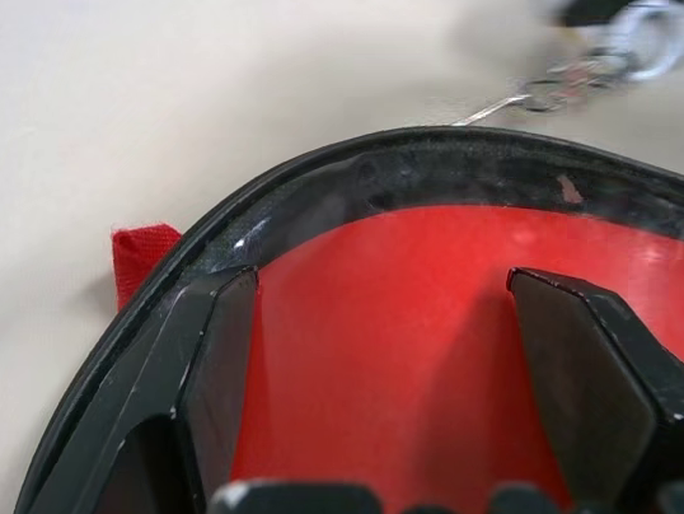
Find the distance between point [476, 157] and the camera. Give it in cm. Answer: Looks like 12.4 centimetres.
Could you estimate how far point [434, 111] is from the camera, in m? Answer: The depth is 0.146 metres.
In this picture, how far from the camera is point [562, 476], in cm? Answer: Approximately 7.9 centimetres.
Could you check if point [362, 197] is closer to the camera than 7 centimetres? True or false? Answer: false
